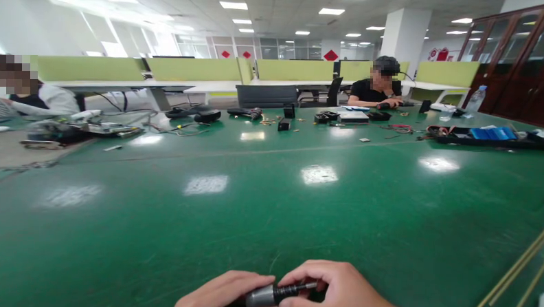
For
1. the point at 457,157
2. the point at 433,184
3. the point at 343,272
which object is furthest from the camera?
the point at 457,157

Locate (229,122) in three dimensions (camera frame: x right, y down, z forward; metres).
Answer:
(-0.210, -0.218, 1.223)

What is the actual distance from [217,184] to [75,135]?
0.801 metres

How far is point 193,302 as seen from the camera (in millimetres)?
227

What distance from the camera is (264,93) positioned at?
1710 millimetres

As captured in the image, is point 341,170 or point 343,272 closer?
point 343,272

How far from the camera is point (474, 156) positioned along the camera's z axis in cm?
60.7

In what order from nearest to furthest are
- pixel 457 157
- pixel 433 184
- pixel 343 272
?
1. pixel 343 272
2. pixel 433 184
3. pixel 457 157

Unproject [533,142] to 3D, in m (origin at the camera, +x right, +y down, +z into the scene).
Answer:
(1.027, -0.063, 0.643)

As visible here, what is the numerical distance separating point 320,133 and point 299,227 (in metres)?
0.655

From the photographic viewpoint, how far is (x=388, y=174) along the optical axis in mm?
552

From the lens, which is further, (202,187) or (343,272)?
(202,187)

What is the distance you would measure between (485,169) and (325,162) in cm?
49.5

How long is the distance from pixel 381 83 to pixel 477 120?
0.764 m

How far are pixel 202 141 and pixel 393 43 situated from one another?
639.6 cm

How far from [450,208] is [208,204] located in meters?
0.541

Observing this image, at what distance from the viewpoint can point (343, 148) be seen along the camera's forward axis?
76.1cm

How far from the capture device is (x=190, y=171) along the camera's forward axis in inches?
26.61

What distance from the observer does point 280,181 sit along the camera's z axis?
22.66 inches

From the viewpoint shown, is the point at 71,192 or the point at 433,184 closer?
the point at 433,184

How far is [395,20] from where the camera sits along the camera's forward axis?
15.610 ft

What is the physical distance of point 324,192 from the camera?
0.505m

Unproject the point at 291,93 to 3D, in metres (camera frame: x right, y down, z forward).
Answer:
(0.167, -0.650, 1.777)
